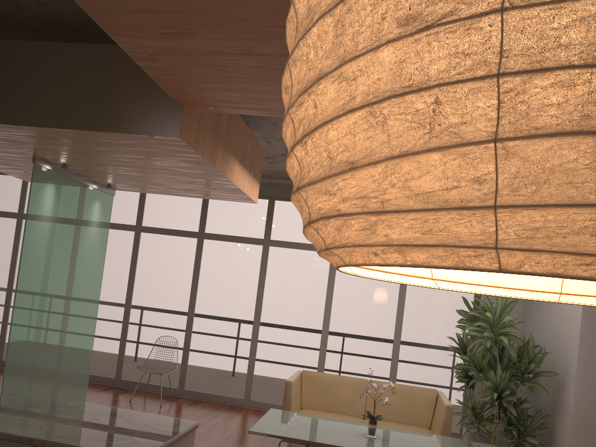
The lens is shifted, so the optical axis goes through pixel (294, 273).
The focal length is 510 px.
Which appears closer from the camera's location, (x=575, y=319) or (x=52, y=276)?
(x=52, y=276)

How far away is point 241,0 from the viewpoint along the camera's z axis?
6.24 feet

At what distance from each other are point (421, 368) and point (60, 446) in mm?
5551

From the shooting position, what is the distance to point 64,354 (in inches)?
197

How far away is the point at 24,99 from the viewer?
11.1 ft

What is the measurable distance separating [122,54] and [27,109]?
74 cm

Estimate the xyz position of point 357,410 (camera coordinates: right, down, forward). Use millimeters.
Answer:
(735, 1601, 6018)

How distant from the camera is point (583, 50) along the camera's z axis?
200mm

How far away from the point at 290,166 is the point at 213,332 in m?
7.45

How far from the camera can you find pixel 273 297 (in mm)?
7544

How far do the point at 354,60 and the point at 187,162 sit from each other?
3748 mm

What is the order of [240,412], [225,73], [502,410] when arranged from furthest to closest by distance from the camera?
[240,412] → [502,410] → [225,73]

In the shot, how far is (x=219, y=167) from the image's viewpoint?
4027 mm

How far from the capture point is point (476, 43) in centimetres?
22

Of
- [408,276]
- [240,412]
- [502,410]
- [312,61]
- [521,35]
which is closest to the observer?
[521,35]

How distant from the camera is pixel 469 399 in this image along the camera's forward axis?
20.1ft

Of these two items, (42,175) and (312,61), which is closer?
(312,61)

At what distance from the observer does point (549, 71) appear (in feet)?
0.67

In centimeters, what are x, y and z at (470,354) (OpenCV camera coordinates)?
(197, 91, 574)

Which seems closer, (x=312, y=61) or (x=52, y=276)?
(x=312, y=61)

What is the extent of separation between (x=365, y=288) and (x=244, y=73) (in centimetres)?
511

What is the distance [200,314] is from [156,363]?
3.34 ft

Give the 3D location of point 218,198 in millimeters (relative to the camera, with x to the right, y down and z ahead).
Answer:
(-783, -772, 5313)
